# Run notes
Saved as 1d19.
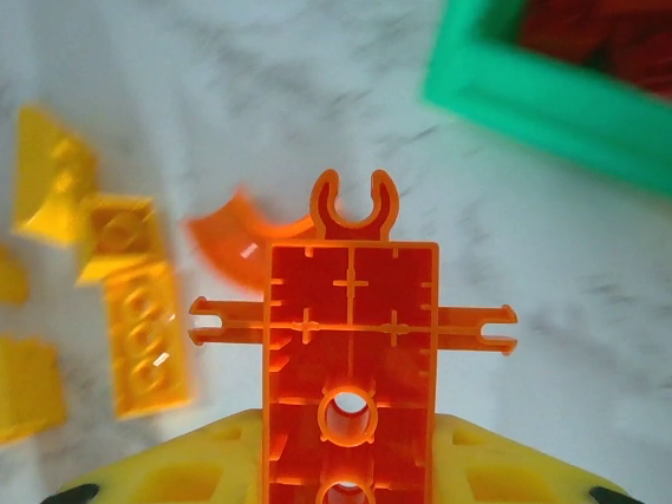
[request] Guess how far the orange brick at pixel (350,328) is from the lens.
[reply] ~79 mm.
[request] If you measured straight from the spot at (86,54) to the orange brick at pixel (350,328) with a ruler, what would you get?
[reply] ~269 mm.
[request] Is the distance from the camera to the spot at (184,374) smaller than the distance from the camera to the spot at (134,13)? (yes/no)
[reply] Yes.
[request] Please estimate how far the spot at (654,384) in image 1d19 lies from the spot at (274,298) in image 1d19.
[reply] ~172 mm.
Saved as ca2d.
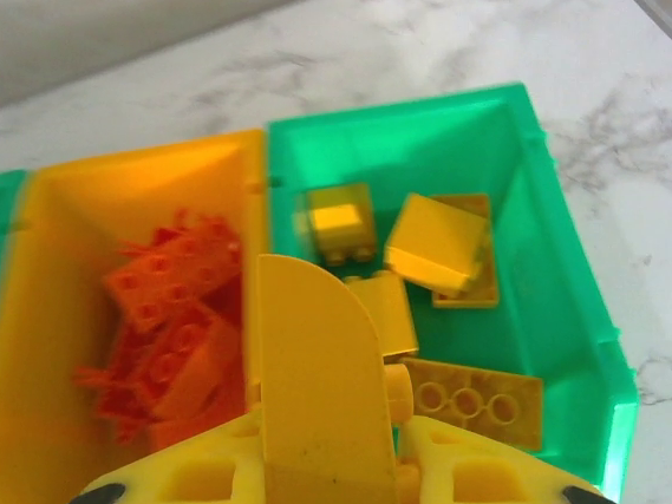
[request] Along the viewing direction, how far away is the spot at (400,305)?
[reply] ~220 mm.
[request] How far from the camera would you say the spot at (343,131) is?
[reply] ~215 mm.
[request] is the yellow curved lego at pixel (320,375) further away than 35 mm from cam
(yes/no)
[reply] Yes.
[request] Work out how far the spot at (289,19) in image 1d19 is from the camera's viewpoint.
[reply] ~250 mm.
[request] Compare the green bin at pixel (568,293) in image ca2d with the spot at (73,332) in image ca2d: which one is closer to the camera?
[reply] The green bin at pixel (568,293) in image ca2d.
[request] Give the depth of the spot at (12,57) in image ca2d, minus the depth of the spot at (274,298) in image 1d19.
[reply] 285 mm.
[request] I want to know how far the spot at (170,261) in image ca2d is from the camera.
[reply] ~225 mm.
